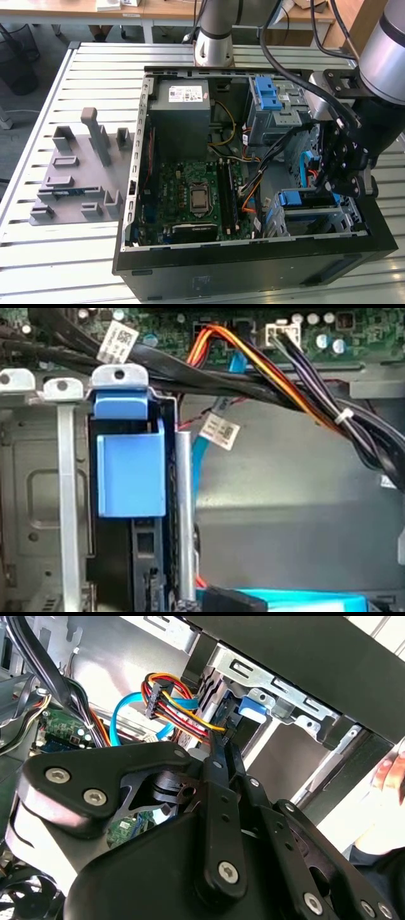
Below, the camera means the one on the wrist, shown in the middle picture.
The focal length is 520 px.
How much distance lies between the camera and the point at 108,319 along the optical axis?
0.29m

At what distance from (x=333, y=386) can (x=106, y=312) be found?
14.0cm

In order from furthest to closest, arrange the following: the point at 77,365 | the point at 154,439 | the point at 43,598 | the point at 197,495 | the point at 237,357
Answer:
the point at 197,495, the point at 43,598, the point at 237,357, the point at 77,365, the point at 154,439

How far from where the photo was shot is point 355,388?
0.32 meters

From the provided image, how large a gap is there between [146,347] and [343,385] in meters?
0.14

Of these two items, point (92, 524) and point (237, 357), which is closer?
point (92, 524)

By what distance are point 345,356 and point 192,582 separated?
18.7 cm

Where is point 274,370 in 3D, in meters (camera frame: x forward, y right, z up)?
(0.255, 0.034, 0.043)

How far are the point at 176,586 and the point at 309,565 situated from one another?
0.18 meters

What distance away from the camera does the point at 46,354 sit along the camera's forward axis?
0.795 ft

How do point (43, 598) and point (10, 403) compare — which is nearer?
point (10, 403)

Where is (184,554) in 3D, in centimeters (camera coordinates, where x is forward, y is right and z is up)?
(17.9, -0.6, -3.2)

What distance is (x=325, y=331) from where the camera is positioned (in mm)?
306

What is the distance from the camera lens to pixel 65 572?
0.17 m

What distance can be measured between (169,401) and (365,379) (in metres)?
0.18

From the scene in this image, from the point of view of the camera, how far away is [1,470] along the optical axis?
1.002ft

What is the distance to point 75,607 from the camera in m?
0.17

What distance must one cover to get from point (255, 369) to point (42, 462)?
0.14 meters

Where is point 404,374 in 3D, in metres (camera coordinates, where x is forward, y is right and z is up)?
(0.323, 0.118, 0.051)

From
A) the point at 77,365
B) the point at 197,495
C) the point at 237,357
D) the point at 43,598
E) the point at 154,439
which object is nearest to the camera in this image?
the point at 154,439

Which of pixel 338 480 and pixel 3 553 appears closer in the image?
pixel 3 553

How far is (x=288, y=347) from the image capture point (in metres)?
0.27

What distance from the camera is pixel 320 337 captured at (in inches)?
11.91
